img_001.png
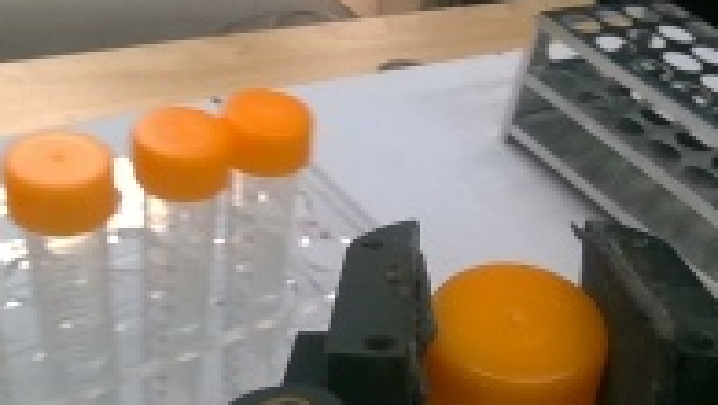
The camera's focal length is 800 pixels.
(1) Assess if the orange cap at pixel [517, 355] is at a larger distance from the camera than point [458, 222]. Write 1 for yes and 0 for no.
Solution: 0
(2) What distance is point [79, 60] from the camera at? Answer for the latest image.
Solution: around 0.474 m
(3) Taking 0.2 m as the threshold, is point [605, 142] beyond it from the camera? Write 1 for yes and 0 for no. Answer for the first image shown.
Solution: 1
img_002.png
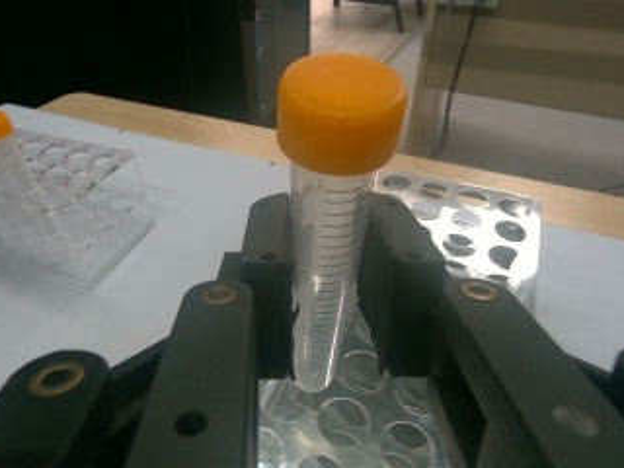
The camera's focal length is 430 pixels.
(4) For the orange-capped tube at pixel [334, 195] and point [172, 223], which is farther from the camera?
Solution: point [172, 223]
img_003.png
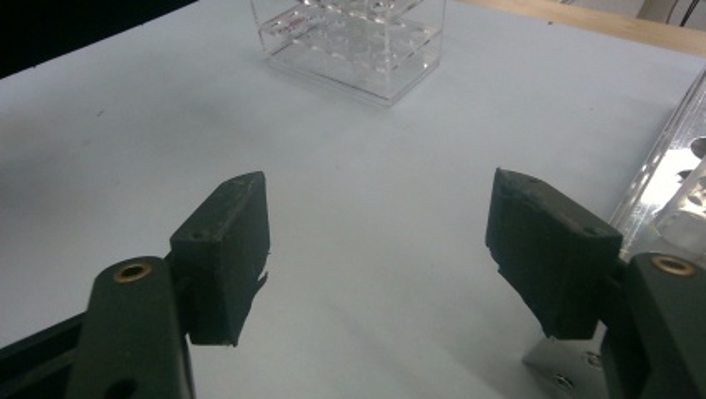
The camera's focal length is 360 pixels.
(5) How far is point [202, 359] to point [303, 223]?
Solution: around 0.092 m
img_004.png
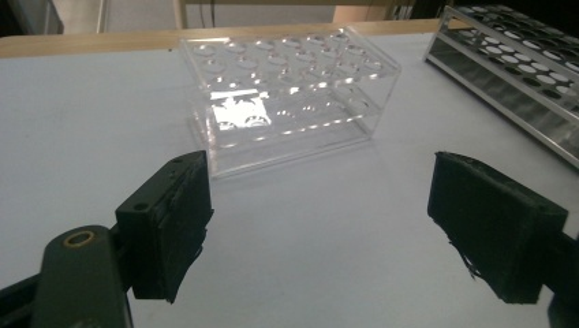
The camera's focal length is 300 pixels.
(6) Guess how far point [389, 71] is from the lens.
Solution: around 0.227 m
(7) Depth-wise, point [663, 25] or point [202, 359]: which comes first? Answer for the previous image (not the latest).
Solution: point [202, 359]
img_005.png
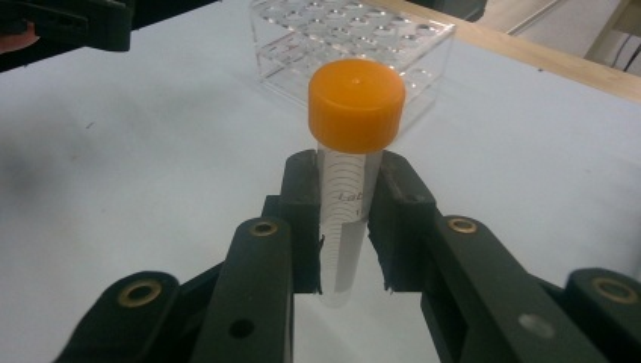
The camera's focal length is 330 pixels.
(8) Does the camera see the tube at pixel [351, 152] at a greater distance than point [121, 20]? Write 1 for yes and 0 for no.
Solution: 0
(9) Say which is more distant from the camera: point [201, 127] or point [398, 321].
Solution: point [201, 127]
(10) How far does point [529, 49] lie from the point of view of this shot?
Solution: around 0.409 m
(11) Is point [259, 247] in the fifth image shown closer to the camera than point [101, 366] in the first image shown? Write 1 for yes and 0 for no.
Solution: 1
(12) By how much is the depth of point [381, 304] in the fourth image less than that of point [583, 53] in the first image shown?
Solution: 0.206 m
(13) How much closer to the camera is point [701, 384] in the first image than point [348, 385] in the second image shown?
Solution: 0.096 m
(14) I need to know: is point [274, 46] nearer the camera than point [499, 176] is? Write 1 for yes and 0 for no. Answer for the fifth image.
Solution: 0
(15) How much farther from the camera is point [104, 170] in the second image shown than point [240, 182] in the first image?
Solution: 0.107 m
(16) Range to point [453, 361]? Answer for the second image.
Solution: around 0.073 m
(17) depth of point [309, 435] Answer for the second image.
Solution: around 0.154 m
